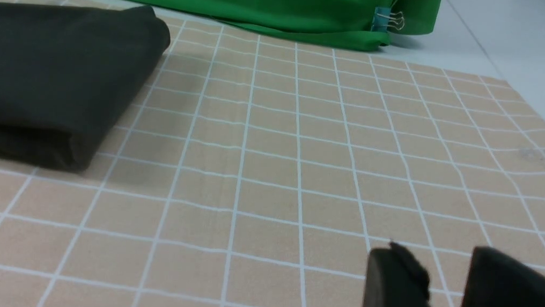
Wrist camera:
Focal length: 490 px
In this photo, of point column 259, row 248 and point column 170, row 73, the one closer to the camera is point column 259, row 248.
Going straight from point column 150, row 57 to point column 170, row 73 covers 43 millimeters.
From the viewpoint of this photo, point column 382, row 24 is 585 millimeters away.
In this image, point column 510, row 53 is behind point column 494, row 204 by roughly 275 millimeters.
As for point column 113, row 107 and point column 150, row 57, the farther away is point column 150, row 57.
